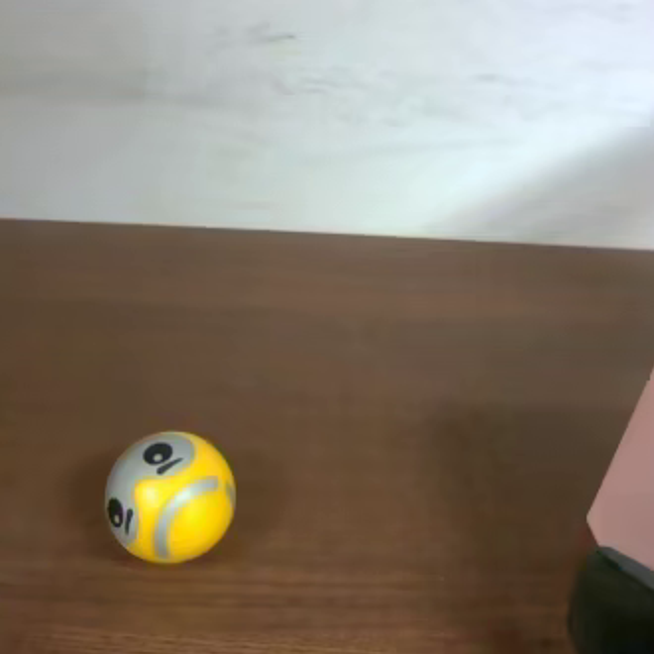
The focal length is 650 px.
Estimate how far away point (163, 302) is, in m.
0.500
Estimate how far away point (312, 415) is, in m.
0.391
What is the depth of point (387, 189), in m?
0.593
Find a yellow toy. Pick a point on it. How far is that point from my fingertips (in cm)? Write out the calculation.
Where the fingertips would meet: at (266, 586), depth ≈ 9.5 cm
Yellow toy: at (171, 484), depth ≈ 27.4 cm
Forward = object depth - fingertip depth = 27.4 - 9.5 = 17.9 cm
Right of the fingertips ≈ -4.2 cm
Down from the fingertips ≈ 2.0 cm
Total distance = √(forward² + right² + down²) = √(17.9² + (-4.2)² + 2.0²) = 18.5 cm
